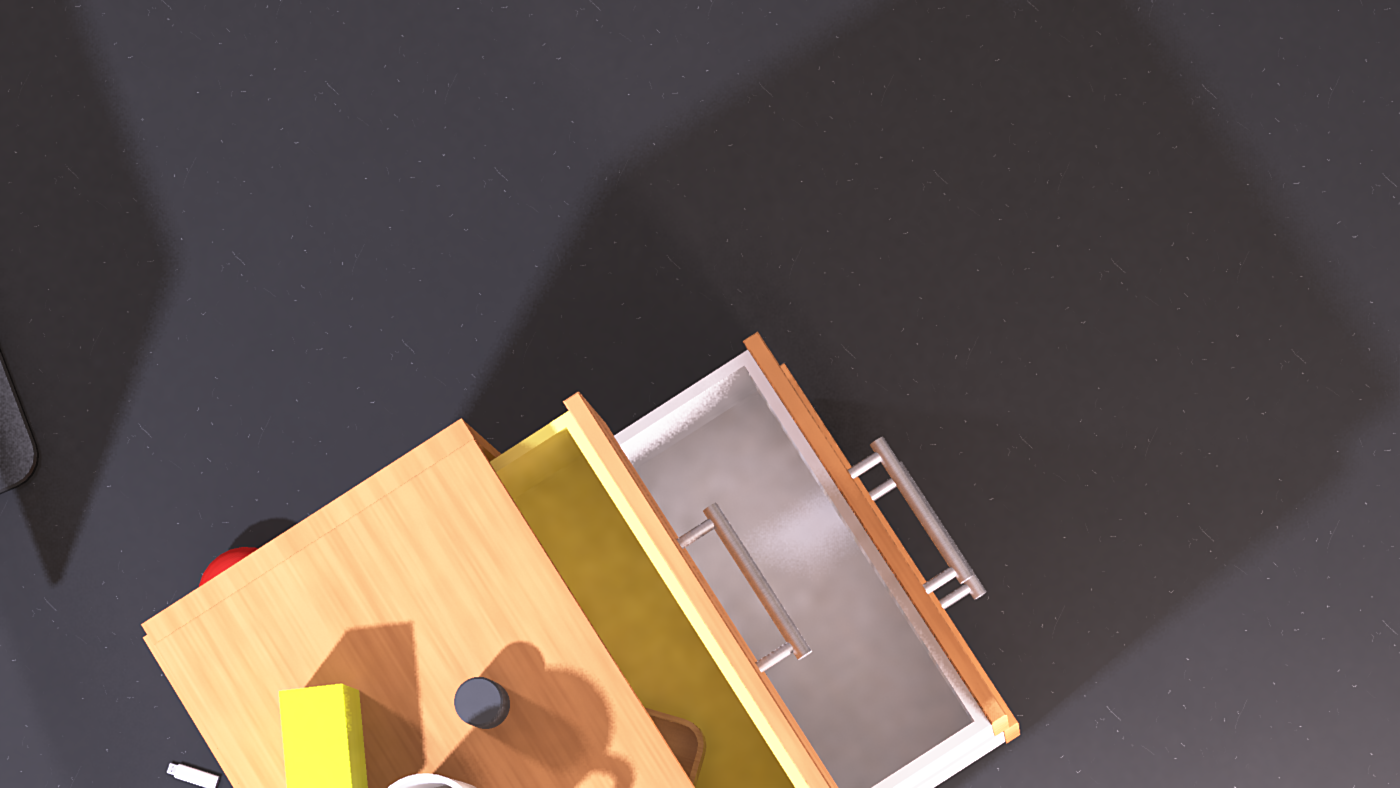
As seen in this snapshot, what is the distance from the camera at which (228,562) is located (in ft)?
9.380

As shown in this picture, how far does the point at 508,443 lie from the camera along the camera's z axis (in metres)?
2.915

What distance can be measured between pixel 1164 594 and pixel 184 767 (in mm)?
770

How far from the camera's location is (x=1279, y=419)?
9.392 ft

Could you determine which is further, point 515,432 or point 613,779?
point 515,432

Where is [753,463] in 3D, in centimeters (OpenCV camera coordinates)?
(3.9, 5.1, 270.5)

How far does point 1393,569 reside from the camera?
9.311 ft

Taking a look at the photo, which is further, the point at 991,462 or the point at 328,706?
the point at 991,462

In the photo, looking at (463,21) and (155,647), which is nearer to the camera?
(155,647)

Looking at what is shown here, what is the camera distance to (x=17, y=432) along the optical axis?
2.943m

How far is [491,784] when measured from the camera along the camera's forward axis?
2.350 m

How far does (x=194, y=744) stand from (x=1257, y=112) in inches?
37.95

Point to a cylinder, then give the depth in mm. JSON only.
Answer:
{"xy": [482, 703], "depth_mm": 2324}

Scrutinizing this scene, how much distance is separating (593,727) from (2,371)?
0.806 m

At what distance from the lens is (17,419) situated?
2944 mm

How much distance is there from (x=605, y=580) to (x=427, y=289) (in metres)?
0.483

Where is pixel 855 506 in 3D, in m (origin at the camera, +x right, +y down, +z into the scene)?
(0.106, 0.077, 2.543)

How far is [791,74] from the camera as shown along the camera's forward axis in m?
2.937
